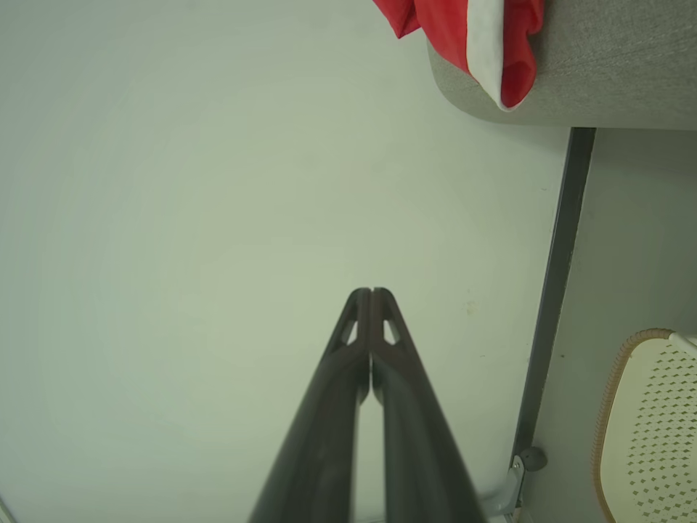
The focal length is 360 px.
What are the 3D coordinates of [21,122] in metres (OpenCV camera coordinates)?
(-0.449, -0.191, 0.533)

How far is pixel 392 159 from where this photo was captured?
600 mm

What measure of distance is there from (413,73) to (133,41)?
38.3 cm

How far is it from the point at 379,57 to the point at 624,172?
429 mm

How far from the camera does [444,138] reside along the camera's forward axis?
591mm

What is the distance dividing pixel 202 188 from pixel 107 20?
233 millimetres

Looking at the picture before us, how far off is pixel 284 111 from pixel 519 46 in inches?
16.36

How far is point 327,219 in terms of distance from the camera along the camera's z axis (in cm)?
63.4

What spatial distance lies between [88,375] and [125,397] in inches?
3.09

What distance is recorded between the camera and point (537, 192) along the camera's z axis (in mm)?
635

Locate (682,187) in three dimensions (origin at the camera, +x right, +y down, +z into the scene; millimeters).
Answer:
(458, -105, 446)

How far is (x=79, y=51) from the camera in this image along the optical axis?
1.676 ft

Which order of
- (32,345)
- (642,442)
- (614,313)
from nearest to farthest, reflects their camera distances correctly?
(642,442), (614,313), (32,345)

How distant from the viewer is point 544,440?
32.23 inches

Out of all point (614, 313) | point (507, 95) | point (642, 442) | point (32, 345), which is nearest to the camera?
point (507, 95)

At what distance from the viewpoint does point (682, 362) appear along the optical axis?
38.2 cm

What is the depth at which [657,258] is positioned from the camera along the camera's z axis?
48.9 centimetres

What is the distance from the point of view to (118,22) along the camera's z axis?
1.646 ft

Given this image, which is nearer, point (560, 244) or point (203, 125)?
point (203, 125)

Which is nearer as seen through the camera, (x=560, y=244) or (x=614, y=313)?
(x=614, y=313)

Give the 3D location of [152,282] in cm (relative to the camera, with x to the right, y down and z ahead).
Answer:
(-33.4, 3.7, 64.3)

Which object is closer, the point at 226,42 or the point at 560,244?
the point at 226,42

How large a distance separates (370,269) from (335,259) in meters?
0.068
